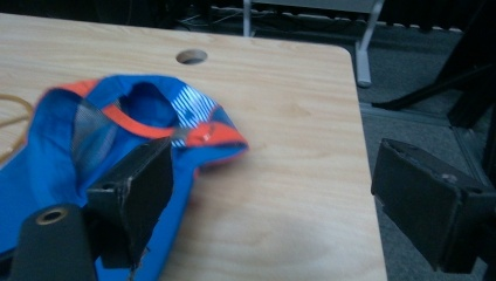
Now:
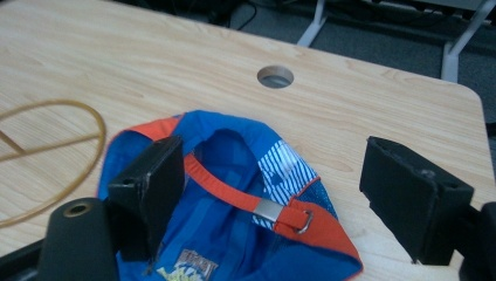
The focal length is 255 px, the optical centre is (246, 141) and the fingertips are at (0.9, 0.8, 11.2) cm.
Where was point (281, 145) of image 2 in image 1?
[188, 87]
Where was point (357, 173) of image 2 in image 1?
[261, 112]
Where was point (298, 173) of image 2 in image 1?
[204, 105]
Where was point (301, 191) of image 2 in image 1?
[207, 118]
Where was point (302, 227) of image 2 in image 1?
[207, 137]
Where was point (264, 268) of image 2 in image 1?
[178, 163]
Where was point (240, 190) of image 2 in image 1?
[161, 127]
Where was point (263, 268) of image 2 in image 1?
[177, 163]
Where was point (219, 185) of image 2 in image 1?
[143, 127]
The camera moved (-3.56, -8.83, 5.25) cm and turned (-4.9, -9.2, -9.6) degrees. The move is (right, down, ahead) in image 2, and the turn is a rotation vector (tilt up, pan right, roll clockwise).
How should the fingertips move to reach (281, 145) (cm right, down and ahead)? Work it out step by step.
Match in image 1: (188, 87)
Lens distortion: small
Corrected for the turn = (188, 87) rotated by (4.9, 9.2, 9.6) degrees = (240, 60)
Shift in y = 60 - 145 = -85 px
Pixels from centre = 60 - 141 = -81 px
Depth = (focal length * move down - pixels from centre * move ahead) / shift = (255 * (-8.83) - (-81) * 5.25) / (-85) = (-2251.65 - (-425.25)) / (-85) = -1826.4 / (-85) = 21.5 cm
Right of the camera = (x - centre x) * depth / focal length = (281 - 246) * 21.5 / 255 = 3.0 cm
Down from the camera = (y - centre y) * depth / focal length = (145 - 141) * 21.5 / 255 = 0.3 cm
From the fingertips = (right, down, depth) - fingertips = (3.0, 0.3, 21.5) - (0.9, 0.8, 11.2) = (2.1, -0.5, 10.3) cm
Between the fingers? no
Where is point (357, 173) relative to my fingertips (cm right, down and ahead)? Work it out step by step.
Match in image 1: (261, 112)
Lens distortion: small
Corrected for the turn = (261, 112) rotated by (4.9, 9.2, 9.6) degrees = (310, 95)
Shift in y = 95 - 173 = -78 px
Pixels from centre = 95 - 141 = -46 px
Depth = (focal length * move down - pixels from centre * move ahead) / shift = (255 * (-8.83) - (-46) * 5.25) / (-78) = (-2251.65 - (-241.5)) / (-78) = -2010.15 / (-78) = 25.8 cm
Right of the camera = (x - centre x) * depth / focal length = (357 - 246) * 25.8 / 255 = 11.2 cm
Down from the camera = (y - centre y) * depth / focal length = (173 - 141) * 25.8 / 255 = 3.2 cm
From the fingertips = (right, down, depth) - fingertips = (11.2, 3.2, 25.8) - (0.9, 0.8, 11.2) = (10.3, 2.4, 14.6) cm
Between the fingers? no
